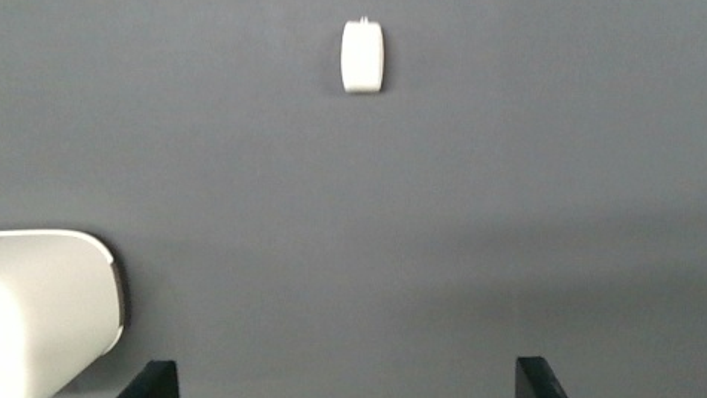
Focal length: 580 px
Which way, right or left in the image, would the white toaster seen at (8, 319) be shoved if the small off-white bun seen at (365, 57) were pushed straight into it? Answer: left
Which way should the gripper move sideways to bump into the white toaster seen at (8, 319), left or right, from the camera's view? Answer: left
